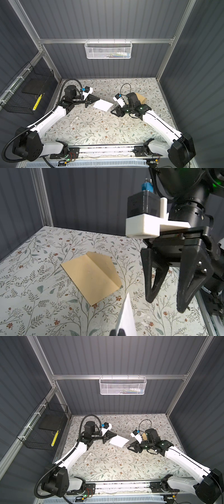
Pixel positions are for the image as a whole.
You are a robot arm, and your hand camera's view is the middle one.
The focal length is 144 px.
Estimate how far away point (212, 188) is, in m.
0.24
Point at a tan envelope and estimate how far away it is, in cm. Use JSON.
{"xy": [91, 278], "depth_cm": 50.5}
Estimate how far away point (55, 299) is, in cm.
43.2
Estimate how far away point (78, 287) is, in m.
0.47
